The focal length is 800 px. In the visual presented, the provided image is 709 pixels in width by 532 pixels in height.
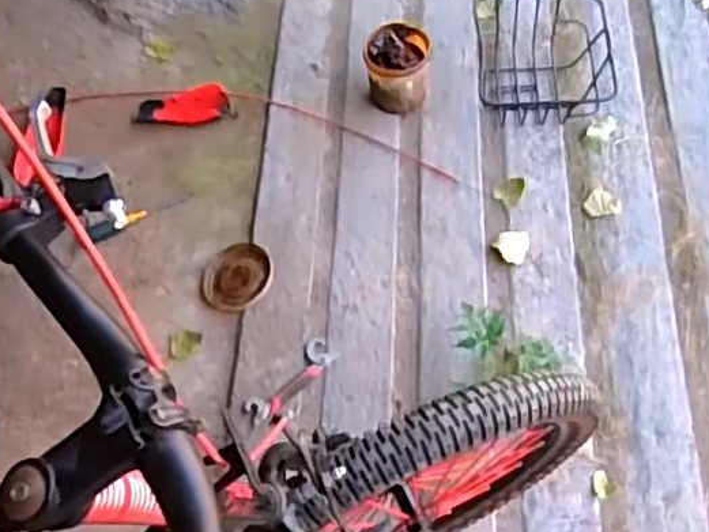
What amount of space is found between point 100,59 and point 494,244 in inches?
34.66

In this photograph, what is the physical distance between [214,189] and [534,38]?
678 mm

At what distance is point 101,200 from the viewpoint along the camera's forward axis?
0.484 m

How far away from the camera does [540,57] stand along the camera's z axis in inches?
60.80

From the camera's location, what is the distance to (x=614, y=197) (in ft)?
4.589

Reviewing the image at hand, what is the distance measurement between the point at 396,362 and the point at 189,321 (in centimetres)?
35.8

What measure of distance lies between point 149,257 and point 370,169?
434 millimetres

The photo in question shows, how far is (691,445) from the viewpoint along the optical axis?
3.893 ft

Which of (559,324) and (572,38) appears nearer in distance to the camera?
(559,324)

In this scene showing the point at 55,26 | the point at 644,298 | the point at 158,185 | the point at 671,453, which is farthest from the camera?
the point at 55,26

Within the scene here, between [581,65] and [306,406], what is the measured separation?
82.6 cm

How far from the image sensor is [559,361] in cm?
123.1

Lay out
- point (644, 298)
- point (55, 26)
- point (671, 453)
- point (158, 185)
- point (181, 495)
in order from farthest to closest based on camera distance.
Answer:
point (55, 26)
point (158, 185)
point (644, 298)
point (671, 453)
point (181, 495)

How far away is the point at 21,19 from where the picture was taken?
1.756m

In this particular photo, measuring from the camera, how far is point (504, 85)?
1531 millimetres

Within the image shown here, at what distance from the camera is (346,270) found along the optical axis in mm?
1378

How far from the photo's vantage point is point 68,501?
43.4cm

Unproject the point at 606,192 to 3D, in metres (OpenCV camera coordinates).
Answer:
(0.441, -0.129, 1.407)

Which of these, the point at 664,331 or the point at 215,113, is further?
the point at 215,113

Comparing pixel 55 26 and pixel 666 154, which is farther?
pixel 55 26

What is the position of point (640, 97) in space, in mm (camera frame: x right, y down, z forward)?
(538, -318, 1511)

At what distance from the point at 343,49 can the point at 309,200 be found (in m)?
0.342

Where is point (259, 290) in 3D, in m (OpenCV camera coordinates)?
(-0.162, 0.042, 1.362)
